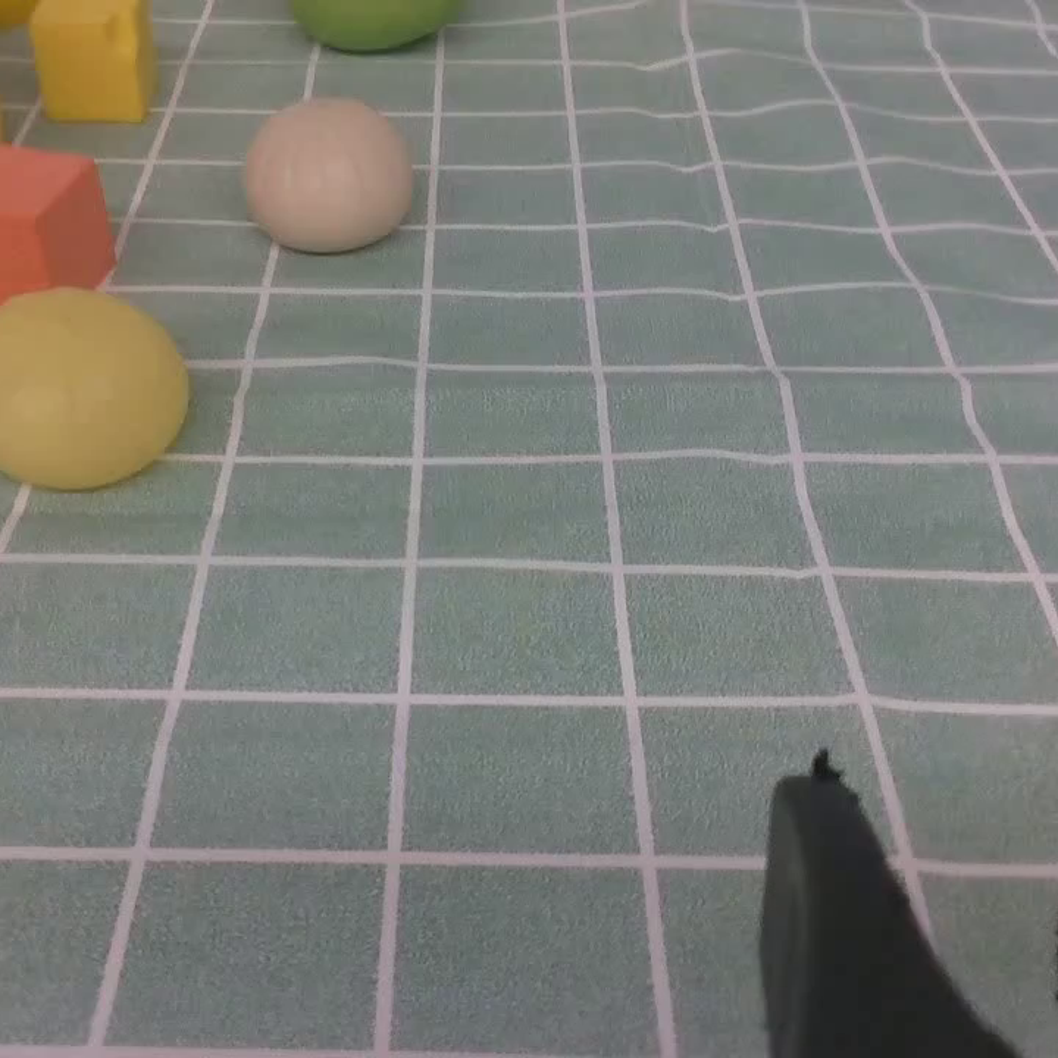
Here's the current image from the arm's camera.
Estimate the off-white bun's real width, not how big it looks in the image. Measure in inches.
2.0 in
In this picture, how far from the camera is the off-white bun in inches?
15.6 in
